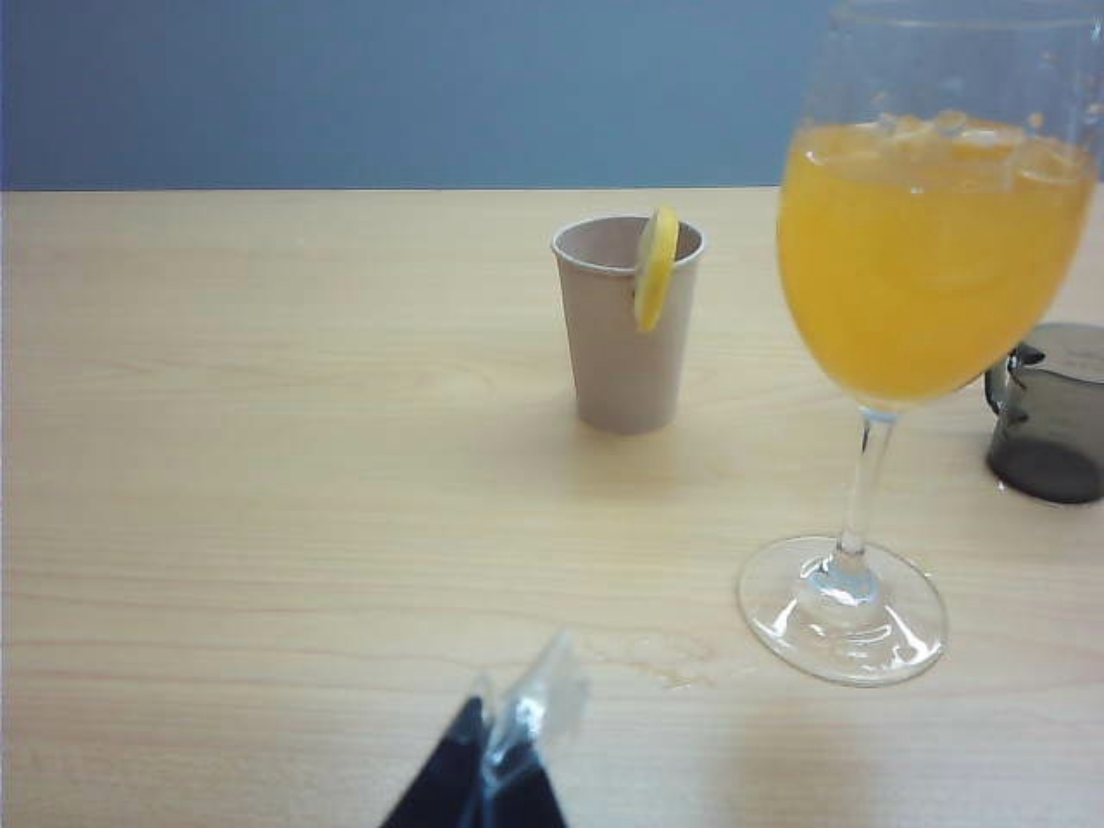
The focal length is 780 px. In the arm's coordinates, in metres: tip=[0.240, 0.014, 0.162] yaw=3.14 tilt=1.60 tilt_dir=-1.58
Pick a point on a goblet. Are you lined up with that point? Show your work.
Goblet: pixel (915, 345)
Going straight down, the gripper lands: below the picture
Offset right in the picture ≈ 0.098 m
Offset up in the picture ≈ 0.121 m
Picture right, in the arm's axes = (cos(yaw), sin(yaw)) = (cos(3.14), sin(3.14)) = (-1.000, 0.002)
Picture up, in the arm's axes = (-sin(yaw), cos(yaw)) = (-0.002, -1.000)
Move = offset right × picture right + offset up × picture up = 0.098 × (-1.000, 0.002) + 0.121 × (-0.002, -1.000) = (-0.098, -0.121) m
Target = tip + move = (0.240, 0.014) + (-0.098, -0.121) = (0.142, -0.107) m
Length of the move = √((-0.098)² + (-0.121)²) = 0.156 m
Lined up (within 0.02 m)? 0.156 ≥ 0.02, so no
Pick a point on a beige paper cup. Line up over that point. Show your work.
Beige paper cup: pixel (625, 328)
Going straight down, the gripper lands: below the picture
Offset right in the picture ≈ 0.031 m
Offset up in the picture ≈ 0.266 m
Picture right, in the arm's axes = (cos(yaw), sin(yaw)) = (cos(3.14), sin(3.14)) = (-1.000, 0.002)
Picture up, in the arm's axes = (-sin(yaw), cos(yaw)) = (-0.002, -1.000)
Move = offset right × picture right + offset up × picture up = 0.031 × (-1.000, 0.002) + 0.266 × (-0.002, -1.000) = (-0.032, -0.266) m
Target = tip + move = (0.240, 0.014) + (-0.032, -0.266) = (0.208, -0.252) m
Length of the move = √((-0.032)² + (-0.266)²) = 0.268 m
Lined up before moving (within 0.02 m)? 0.268 ≥ 0.02, so no
